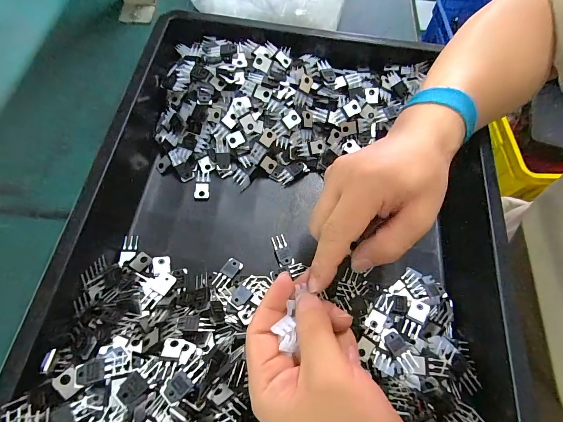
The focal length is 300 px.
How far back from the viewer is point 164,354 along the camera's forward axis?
0.237 m

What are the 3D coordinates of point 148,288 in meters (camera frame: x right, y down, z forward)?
(-0.125, 0.073, 0.284)

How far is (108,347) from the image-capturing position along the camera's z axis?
0.240 metres

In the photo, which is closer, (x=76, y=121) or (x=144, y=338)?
(x=144, y=338)

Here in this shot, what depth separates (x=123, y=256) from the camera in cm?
30.1

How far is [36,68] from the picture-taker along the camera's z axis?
40.4 cm

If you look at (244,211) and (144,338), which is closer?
(144,338)

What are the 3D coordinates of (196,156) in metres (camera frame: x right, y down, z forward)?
(-0.098, -0.063, 0.347)

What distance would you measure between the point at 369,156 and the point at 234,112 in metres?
0.180

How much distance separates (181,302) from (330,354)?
0.160m

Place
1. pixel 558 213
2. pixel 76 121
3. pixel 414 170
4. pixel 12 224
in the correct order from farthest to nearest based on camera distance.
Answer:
1. pixel 76 121
2. pixel 12 224
3. pixel 558 213
4. pixel 414 170

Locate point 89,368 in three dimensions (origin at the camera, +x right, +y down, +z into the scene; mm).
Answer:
(-139, 114, 218)

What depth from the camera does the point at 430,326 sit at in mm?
279

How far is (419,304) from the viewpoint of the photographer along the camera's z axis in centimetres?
28.4

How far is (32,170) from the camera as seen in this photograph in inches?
13.57

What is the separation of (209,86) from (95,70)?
0.193 metres

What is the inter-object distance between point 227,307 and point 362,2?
68.3 cm

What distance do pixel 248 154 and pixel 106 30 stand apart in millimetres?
305

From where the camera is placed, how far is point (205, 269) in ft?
1.003

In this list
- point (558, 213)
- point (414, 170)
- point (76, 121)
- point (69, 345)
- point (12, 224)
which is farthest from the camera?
point (76, 121)

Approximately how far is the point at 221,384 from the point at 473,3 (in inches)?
73.73

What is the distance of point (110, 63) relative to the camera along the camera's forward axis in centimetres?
40.9

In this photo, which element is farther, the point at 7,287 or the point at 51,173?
the point at 51,173
